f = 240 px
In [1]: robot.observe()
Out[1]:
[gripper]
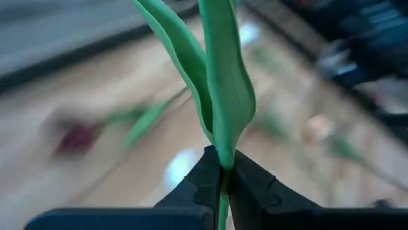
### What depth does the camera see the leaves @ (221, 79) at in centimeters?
8.1

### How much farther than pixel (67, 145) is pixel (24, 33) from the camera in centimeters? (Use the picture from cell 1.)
7.4

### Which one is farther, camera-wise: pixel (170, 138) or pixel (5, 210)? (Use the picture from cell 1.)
pixel (170, 138)

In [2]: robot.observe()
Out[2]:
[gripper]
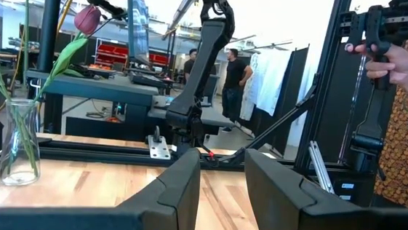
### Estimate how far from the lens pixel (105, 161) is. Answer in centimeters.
54.1

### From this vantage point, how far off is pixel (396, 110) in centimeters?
202.1

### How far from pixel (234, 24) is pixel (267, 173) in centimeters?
58.9

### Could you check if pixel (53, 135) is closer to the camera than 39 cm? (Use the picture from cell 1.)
yes

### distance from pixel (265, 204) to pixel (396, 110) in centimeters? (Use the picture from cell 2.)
254.0

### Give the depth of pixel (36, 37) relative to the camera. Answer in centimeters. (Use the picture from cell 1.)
30.8

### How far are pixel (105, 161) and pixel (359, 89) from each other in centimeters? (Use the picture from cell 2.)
266.0

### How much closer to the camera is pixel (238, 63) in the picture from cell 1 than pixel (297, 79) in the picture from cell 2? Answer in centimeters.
350.1

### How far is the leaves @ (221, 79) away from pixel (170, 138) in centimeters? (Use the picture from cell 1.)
23.6

